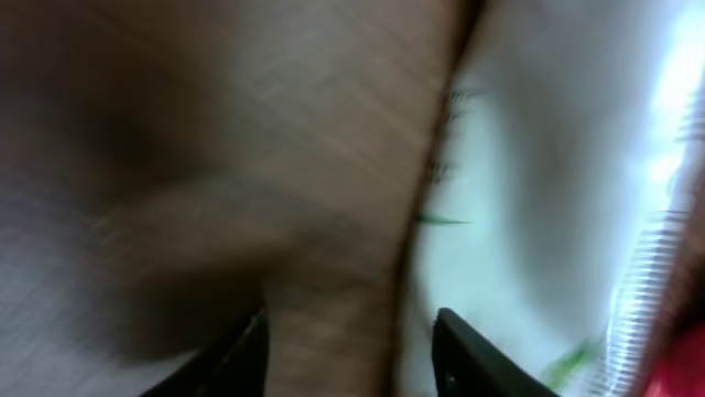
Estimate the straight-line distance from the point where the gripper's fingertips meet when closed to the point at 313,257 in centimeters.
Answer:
2.1

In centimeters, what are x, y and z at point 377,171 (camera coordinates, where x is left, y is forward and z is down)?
(-0.8, 10.0, -0.7)

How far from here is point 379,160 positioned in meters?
0.099

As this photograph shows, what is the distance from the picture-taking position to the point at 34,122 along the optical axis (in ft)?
0.214

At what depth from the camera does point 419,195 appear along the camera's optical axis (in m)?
0.109

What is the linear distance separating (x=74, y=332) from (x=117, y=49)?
0.062m

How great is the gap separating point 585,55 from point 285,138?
9.5cm

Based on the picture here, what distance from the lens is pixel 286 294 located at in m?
0.100

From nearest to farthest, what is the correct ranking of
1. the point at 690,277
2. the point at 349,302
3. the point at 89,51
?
the point at 89,51 < the point at 349,302 < the point at 690,277

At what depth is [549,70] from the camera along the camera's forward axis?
107 mm

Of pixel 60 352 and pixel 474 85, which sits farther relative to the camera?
pixel 474 85

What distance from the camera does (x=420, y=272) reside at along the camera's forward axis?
11.5 centimetres

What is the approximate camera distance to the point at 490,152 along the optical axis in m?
0.111

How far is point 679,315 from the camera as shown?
0.228 metres

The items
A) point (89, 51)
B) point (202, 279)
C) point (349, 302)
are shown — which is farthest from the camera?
point (349, 302)

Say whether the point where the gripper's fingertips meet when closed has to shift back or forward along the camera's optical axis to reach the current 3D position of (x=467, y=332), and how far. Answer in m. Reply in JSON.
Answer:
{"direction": "back", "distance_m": 0.018}

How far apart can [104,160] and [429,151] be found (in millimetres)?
81

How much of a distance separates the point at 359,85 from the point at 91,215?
0.066 metres

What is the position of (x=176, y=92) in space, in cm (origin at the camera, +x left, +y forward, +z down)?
(3.6, 7.4, -2.2)

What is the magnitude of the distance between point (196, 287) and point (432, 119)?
0.253ft

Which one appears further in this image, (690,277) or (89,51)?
(690,277)

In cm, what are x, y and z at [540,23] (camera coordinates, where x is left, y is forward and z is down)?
(-5.5, 10.2, -5.0)

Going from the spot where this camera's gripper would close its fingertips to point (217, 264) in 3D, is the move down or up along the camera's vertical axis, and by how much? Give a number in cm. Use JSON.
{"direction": "up", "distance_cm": 1.8}

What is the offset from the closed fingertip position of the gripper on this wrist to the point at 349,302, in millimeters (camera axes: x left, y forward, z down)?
(0, 16, -2)

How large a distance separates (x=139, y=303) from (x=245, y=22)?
0.068 metres

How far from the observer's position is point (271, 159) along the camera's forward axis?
0.086 meters

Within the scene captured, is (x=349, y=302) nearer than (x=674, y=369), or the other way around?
(x=349, y=302)
